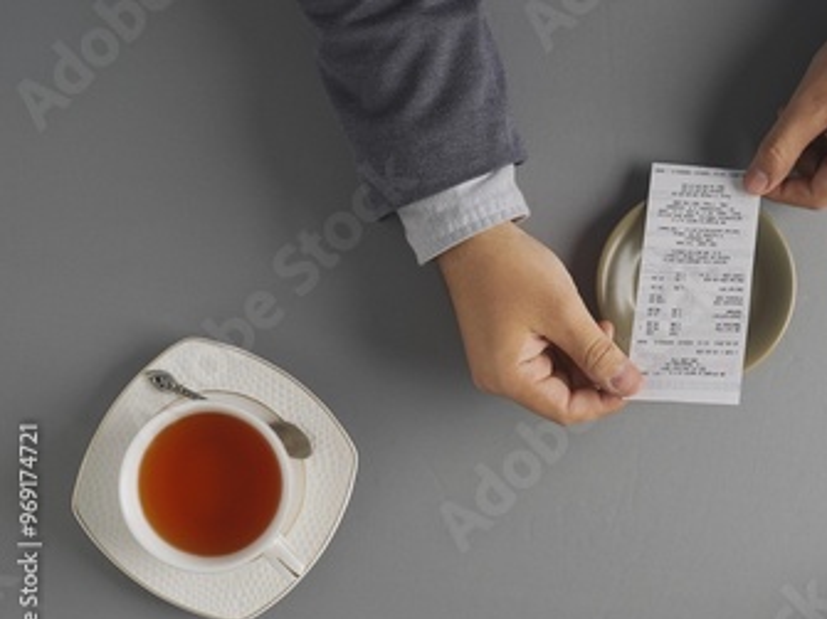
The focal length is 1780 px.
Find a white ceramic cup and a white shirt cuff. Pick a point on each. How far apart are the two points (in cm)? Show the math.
White ceramic cup: pixel (206, 561), depth ≈ 99.8 cm
White shirt cuff: pixel (462, 213), depth ≈ 98.9 cm
Difference across the image ≈ 24.3 cm
Depth difference = 99.8 − 98.9 = 0.9 cm
Distance = √(difference across the image² + depth difference²) = √(24.3² + 0.9²) = 24.3 cm
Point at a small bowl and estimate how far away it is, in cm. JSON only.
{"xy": [761, 294], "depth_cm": 103.4}
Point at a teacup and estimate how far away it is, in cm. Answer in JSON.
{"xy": [208, 489], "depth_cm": 100.8}
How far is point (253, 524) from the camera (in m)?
1.01
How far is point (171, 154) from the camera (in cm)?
103.2
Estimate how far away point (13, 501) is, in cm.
103.7
